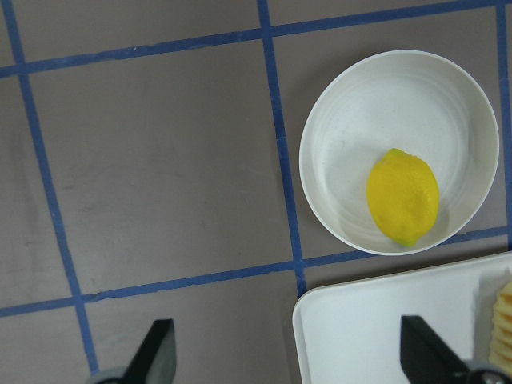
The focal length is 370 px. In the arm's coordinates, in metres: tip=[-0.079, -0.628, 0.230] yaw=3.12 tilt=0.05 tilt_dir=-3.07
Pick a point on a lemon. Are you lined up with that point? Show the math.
Lemon: at (402, 191)
Going straight down, the gripper lands at: (258, 223)
Offset right in the picture ≈ 0.128 m
Offset up in the picture ≈ 0.037 m
Picture right, in the arm's axes = (cos(yaw), sin(yaw)) = (cos(3.12), sin(3.12)) = (-1.000, 0.022)
Picture up, in the arm's axes = (-sin(yaw), cos(yaw)) = (-0.022, -1.000)
Move = offset right · picture right + offset up · picture up = 0.128 · (-1.000, 0.022) + 0.037 · (-0.022, -1.000) = (-0.129, -0.034) m
Target = tip + move = (-0.079, -0.628) + (-0.129, -0.034) = (-0.208, -0.662) m
Length of the move = √((-0.129)² + (-0.034)²) = 0.133 m
Lined up (within 0.02 m)? 0.133 ≥ 0.02, so no
